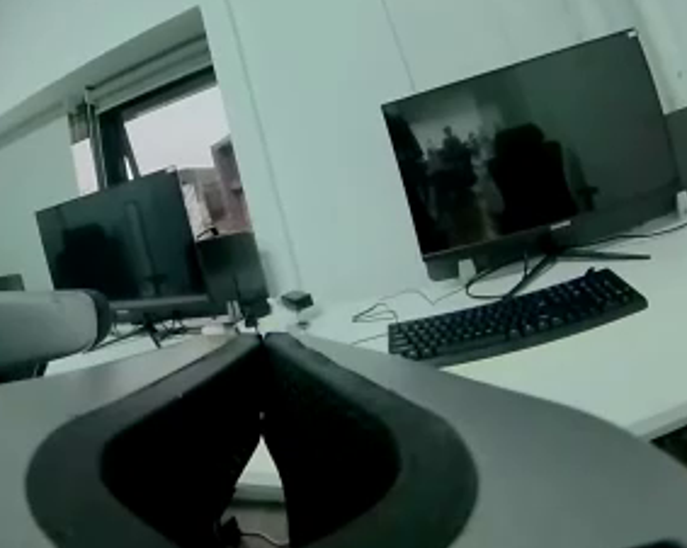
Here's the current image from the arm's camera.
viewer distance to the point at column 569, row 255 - 86.7 centimeters
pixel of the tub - Not in view
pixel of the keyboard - column 515, row 318
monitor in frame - Yes
